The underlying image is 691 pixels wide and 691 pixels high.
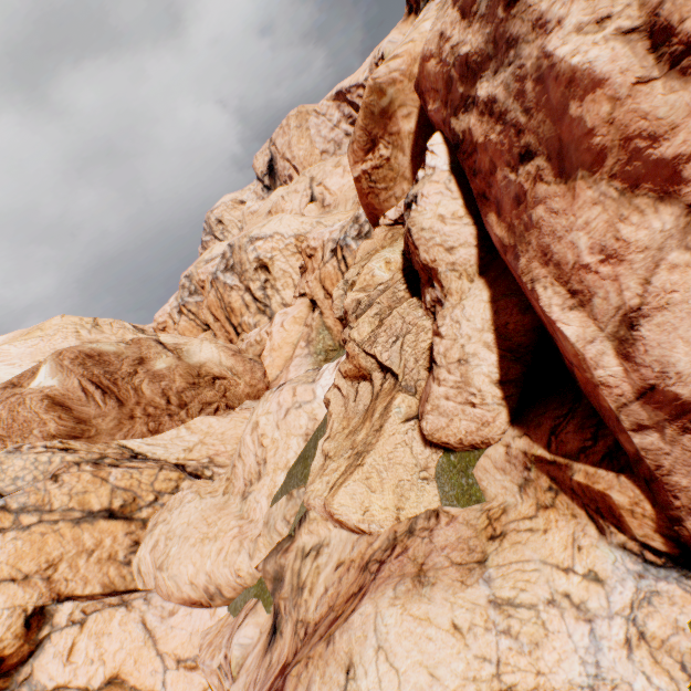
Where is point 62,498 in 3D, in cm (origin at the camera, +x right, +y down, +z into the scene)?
(-1113, 601, 1392)

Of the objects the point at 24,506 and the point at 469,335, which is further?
the point at 24,506

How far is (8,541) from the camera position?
12.3 meters

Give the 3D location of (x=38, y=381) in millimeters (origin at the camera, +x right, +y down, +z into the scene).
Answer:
(-16009, 1903, 18461)

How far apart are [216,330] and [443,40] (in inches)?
2048

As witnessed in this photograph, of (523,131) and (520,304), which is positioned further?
(520,304)

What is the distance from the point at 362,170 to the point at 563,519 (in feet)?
27.6

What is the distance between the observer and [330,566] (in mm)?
7058

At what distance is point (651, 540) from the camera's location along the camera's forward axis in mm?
3395

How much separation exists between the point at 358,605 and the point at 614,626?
9.07ft

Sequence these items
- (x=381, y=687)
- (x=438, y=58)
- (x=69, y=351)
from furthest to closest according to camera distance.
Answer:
(x=69, y=351), (x=438, y=58), (x=381, y=687)

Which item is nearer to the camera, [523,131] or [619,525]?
[619,525]

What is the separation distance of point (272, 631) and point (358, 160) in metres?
11.1

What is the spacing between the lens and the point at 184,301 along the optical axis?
59.3m

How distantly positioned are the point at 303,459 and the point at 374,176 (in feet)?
27.0

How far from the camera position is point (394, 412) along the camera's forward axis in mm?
6582

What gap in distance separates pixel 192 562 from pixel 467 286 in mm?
11335

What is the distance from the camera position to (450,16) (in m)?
5.55

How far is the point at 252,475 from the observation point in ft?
40.4

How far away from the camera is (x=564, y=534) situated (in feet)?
13.3

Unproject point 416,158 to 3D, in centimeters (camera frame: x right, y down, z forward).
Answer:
(161, -423, 803)

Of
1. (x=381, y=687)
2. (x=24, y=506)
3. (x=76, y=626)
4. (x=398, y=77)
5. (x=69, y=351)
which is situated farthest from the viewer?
(x=69, y=351)

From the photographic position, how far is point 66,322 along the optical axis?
29.6 m
